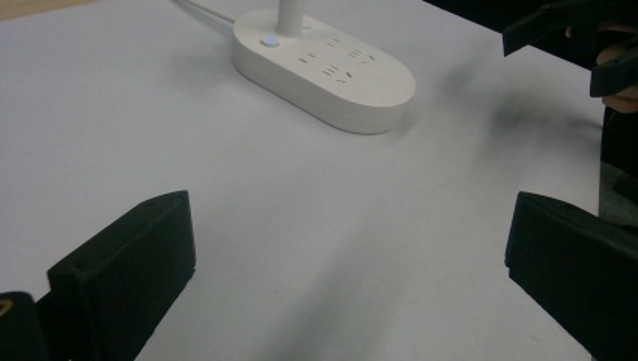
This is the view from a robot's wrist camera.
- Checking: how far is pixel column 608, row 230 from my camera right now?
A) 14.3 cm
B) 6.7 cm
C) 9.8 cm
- B)
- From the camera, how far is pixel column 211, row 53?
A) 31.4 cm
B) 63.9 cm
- A)
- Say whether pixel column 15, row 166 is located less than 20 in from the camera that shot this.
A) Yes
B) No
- A)
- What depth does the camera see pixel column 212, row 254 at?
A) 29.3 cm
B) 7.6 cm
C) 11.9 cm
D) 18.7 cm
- D)
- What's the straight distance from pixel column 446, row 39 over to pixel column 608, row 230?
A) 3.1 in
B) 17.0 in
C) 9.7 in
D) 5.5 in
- B)
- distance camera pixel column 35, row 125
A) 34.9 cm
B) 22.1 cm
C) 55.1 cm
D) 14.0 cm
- B)
